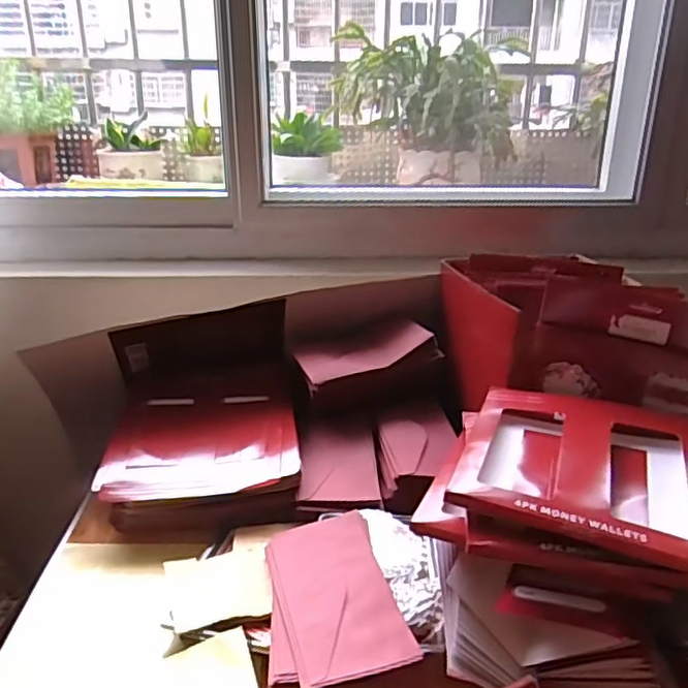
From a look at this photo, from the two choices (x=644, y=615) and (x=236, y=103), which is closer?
(x=644, y=615)

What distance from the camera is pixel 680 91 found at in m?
0.890

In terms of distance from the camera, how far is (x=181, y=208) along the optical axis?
3.072 feet

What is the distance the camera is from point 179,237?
0.943 metres

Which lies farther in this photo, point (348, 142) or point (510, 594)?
point (348, 142)

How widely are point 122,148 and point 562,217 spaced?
893 millimetres

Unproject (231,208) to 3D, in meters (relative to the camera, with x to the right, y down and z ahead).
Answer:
(-0.168, -0.204, 0.929)

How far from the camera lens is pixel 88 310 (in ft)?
3.070

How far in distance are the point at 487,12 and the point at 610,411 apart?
3.584ft

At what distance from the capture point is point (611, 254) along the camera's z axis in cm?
98.4

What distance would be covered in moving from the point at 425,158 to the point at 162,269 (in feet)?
1.980

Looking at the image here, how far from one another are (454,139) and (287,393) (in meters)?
0.634

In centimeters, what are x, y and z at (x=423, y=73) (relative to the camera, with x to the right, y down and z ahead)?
(15.3, -52.3, 120.0)

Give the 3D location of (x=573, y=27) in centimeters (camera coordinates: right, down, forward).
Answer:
(51.4, -70.8, 138.6)

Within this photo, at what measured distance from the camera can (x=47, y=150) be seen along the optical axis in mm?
1307

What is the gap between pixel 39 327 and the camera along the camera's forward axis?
3.032ft

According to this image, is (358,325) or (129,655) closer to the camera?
(129,655)

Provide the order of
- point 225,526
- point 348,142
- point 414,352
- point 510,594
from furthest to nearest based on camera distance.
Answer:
point 348,142, point 414,352, point 225,526, point 510,594

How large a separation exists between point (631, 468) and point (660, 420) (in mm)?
81

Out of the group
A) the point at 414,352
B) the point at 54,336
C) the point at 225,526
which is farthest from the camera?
the point at 54,336

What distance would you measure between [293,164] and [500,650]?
1064mm

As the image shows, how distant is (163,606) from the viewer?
0.568 metres

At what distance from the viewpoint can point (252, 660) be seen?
20.26 inches
